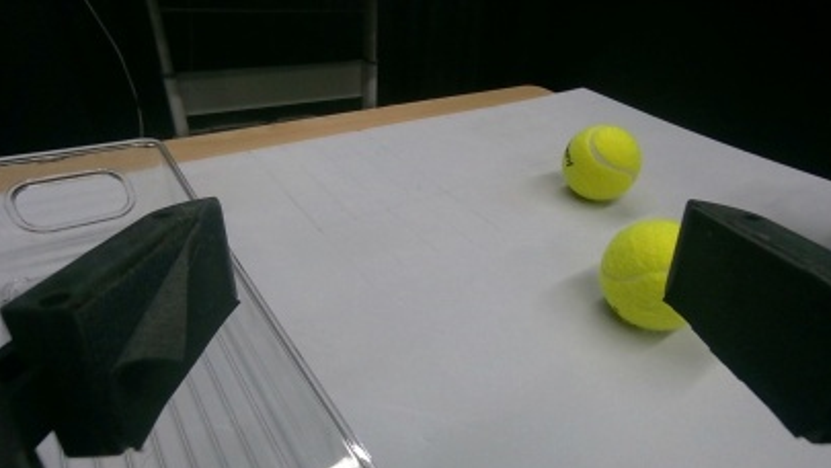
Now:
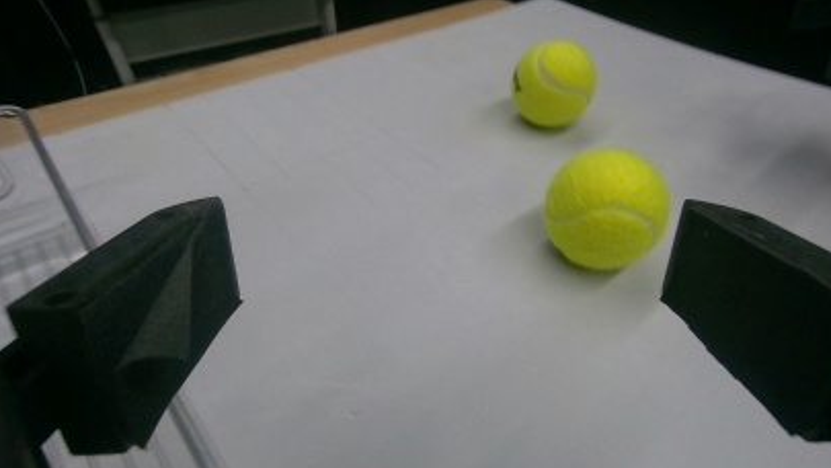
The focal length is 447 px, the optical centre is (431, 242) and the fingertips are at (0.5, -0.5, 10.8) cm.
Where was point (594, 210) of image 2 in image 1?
[652, 271]
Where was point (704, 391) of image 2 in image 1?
[761, 453]
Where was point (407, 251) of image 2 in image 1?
[469, 297]
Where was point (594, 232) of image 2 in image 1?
[651, 292]
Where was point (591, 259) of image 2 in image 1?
[647, 318]
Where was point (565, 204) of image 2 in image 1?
[624, 264]
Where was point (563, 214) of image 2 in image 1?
[621, 274]
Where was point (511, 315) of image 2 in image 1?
[570, 364]
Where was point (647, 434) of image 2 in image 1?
out of view
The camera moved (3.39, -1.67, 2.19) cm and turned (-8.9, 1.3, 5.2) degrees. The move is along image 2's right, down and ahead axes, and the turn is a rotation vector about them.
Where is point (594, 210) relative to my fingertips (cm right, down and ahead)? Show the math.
Same point in image 1: (652, 271)
Lens distortion: small
Without the rotation = (652, 271) rotated by (8.9, -1.3, -5.2) degrees = (639, 182)
Parallax in x = 639 - 594 = 45 px
Pixels from centre = 639 - 431 = 208 px
Depth = (focal length × move right - pixels from centre × move ahead) / parallax = (447 × 3.39 - 208 × 2.19) / 45 = (1515.33 - 455.52) / 45 = 1059.81 / 45 = 23.6 cm
Right of the camera = (x - centre x) × depth / focal length = (594 - 431) × 23.6 / 447 = 8.6 cm
Down from the camera = (y - centre y) × depth / focal length = (210 - 242) × 23.6 / 447 = -1.7 cm
From the fingertips = (right, down, depth) - fingertips = (8.6, -1.7, 23.6) - (0.5, -0.5, 10.8) = (8.1, -1.2, 12.8) cm
If I closed now, would that point be between the fingertips? no
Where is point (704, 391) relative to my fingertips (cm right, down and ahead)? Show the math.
Same point in image 1: (761, 453)
Lens distortion: small
Without the rotation = (761, 453) rotated by (8.9, -1.3, -5.2) degrees = (742, 343)
Parallax in y = 343 - 391 = -48 px
Pixels from centre = 343 - 242 = 101 px
Depth = (focal length × move down - pixels from centre × move ahead) / parallax = (447 × (-1.67) - 101 × 2.19) / (-48) = (-746.49 - 221.19) / (-48) = -967.68 / (-48) = 20.2 cm
Right of the camera = (x - centre x) × depth / focal length = (704 - 431) × 20.2 / 447 = 12.3 cm
Down from the camera = (y - centre y) × depth / focal length = (391 - 242) × 20.2 / 447 = 6.7 cm
From the fingertips = (right, down, depth) - fingertips = (12.3, 6.7, 20.2) - (0.5, -0.5, 10.8) = (11.8, 7.2, 9.4) cm
If I closed now, would that point be between the fingertips? no
